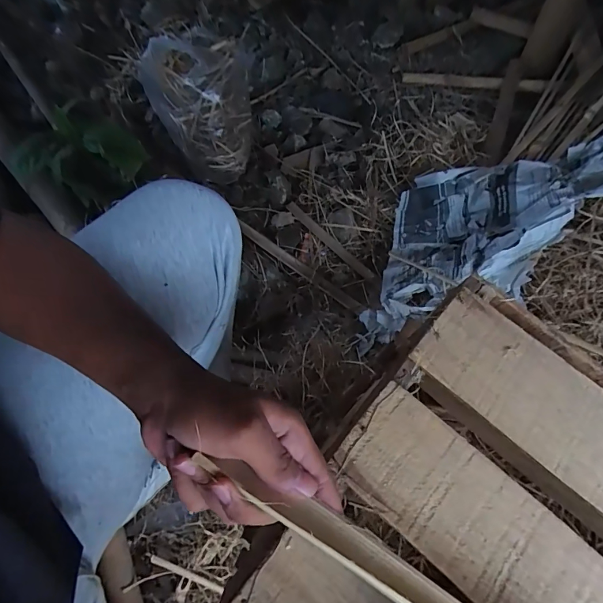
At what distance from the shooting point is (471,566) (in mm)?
291

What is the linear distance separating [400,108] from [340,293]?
62.5 centimetres

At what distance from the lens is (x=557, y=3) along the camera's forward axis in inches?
41.79

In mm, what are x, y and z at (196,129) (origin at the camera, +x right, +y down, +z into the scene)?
(-242, -396, 890)

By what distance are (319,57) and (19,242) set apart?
1203 millimetres

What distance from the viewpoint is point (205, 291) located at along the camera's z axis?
0.39 meters

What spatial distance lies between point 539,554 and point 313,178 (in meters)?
0.90

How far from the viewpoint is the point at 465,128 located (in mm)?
1029

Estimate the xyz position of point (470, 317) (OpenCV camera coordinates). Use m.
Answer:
(0.158, 0.015, 0.363)

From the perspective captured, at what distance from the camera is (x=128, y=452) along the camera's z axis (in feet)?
1.26

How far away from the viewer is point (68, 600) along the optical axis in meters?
0.30

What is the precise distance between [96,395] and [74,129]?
611 mm

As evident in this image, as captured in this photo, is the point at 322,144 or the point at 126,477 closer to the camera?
the point at 126,477

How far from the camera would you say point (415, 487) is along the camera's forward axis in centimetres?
30.8

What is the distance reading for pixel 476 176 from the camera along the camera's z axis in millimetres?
857

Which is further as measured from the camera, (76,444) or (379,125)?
(379,125)

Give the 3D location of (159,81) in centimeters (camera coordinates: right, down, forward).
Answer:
(-30.7, -47.7, 84.0)

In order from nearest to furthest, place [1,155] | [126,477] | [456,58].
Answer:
[126,477] < [1,155] < [456,58]

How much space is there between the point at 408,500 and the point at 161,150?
3.466ft

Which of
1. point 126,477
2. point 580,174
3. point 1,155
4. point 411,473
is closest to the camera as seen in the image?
point 411,473

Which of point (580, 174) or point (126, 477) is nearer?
point (126, 477)

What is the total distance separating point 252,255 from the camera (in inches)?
36.74

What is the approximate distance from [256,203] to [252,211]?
0.03m
